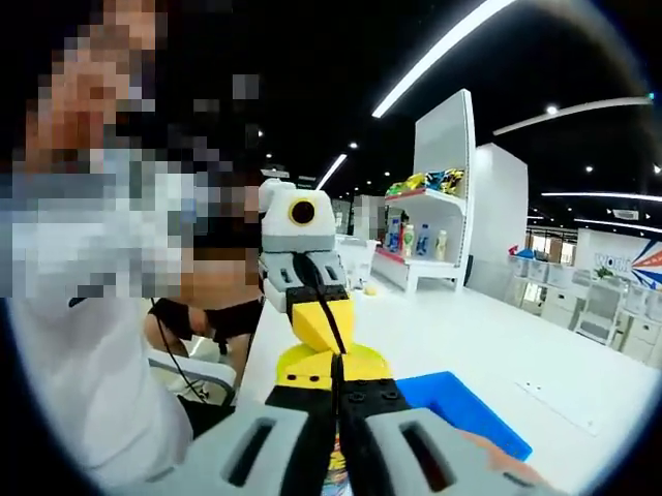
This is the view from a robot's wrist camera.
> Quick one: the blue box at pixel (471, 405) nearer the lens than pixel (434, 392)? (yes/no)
Yes
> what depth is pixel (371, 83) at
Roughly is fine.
214 cm
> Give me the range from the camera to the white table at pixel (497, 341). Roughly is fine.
53 cm
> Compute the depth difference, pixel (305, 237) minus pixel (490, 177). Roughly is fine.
-209 cm
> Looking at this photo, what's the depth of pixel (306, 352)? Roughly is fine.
14 cm
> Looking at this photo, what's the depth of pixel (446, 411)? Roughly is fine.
26 cm
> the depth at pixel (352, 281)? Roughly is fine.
107 cm
